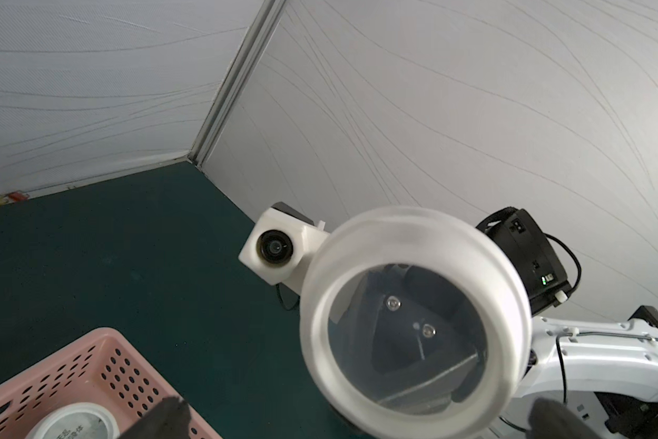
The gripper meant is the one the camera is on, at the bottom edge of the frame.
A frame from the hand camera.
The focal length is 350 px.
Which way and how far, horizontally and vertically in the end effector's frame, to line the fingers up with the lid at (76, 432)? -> 10.0 inches left, then 8.5 inches down
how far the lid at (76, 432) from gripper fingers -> 14.2 inches
